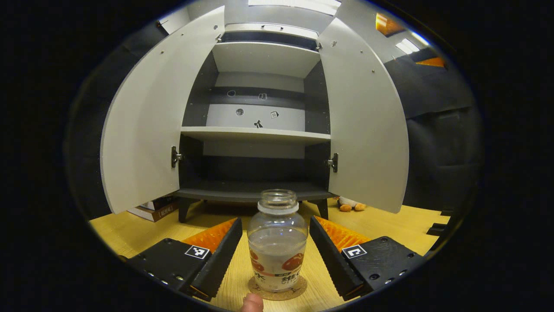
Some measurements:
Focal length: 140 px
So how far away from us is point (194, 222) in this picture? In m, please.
0.354 meters.

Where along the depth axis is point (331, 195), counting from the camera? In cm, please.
39.7 centimeters.

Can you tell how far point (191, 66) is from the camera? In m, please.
0.252 meters.

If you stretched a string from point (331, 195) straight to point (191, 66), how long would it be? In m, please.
0.615 meters.

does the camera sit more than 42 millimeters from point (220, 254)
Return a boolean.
True

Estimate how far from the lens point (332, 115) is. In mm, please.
405 millimeters.

